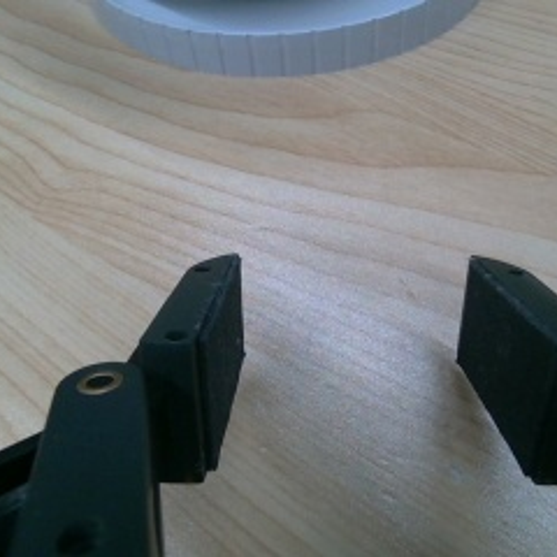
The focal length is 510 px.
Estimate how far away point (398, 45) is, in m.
0.17
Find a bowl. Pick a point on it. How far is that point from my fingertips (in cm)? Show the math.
Where the fingertips would meet: at (352, 307), depth ≈ 11.2 cm
Bowl: at (286, 35), depth ≈ 15.8 cm
Forward = object depth − fingertip depth = 15.8 − 11.2 = 4.6 cm
Right of the fingertips ≈ -1.7 cm
Down from the fingertips ≈ -8.3 cm
Total distance = √(forward² + right² + down²) = √(4.6² + (-1.7)² + (-8.3)²) = 9.6 cm
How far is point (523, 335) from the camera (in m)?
0.08
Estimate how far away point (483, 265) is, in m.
0.09
